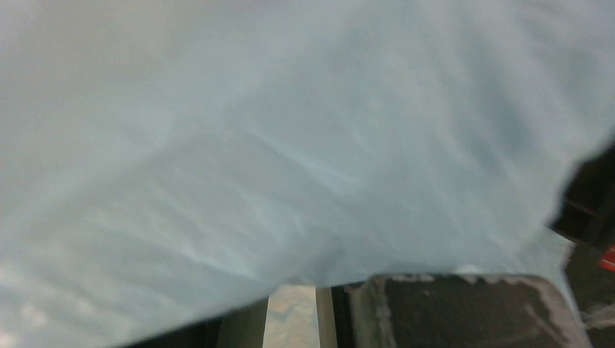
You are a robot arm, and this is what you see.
The distance between the lens and point (552, 224) is 16.2 cm.
Point (331, 72) has a depth from the camera of 17.7 cm.
Out of point (473, 39) and point (25, 179), the one further from the camera is point (25, 179).
Point (547, 261) and point (473, 39) sit about 14.7 cm from each other.
